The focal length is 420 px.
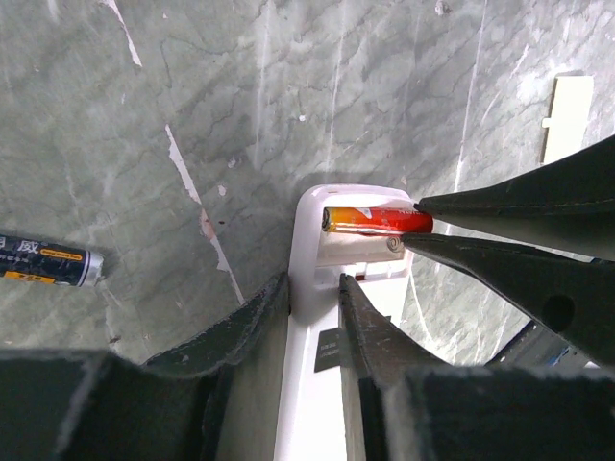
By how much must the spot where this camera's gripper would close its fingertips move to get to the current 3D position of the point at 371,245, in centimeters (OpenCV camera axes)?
(2.3, -1.3, 0.9)

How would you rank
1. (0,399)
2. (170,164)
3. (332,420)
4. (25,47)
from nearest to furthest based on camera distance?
(0,399)
(25,47)
(170,164)
(332,420)

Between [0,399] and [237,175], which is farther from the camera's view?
[237,175]

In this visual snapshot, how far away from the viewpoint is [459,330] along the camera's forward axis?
24.2cm

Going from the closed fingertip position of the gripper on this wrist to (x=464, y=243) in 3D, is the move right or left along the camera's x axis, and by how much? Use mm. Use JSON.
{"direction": "right", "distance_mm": 47}

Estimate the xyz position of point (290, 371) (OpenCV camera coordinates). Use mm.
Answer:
(-6, 52, 153)

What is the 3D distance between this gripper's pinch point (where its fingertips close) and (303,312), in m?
0.01

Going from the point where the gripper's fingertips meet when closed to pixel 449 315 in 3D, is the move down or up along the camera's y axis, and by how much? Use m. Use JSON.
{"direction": "down", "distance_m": 0.030}

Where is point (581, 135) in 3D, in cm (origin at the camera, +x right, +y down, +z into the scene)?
(16.8, -5.8, 24.4)

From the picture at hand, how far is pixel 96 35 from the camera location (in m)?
0.10

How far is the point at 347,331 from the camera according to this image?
0.307 ft

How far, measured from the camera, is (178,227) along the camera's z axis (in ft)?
0.42

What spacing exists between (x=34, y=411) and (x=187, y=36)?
10.5 cm

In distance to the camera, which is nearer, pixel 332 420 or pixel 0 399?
pixel 0 399

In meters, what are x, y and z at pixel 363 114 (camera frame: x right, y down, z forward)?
(0.021, -0.043, 0.154)

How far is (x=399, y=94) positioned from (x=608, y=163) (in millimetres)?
91

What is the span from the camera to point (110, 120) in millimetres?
110

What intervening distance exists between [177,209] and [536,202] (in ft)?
0.33

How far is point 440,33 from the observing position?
16.3cm

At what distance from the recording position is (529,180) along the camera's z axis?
107mm

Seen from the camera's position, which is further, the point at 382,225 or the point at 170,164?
the point at 382,225

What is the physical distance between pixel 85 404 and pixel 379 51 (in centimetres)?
14.7

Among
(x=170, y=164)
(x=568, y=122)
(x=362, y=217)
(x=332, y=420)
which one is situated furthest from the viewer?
(x=568, y=122)

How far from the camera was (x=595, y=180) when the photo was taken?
0.09 m

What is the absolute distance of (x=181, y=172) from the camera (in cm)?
12.4

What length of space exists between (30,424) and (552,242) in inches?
4.43

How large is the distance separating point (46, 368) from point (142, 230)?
0.09 metres
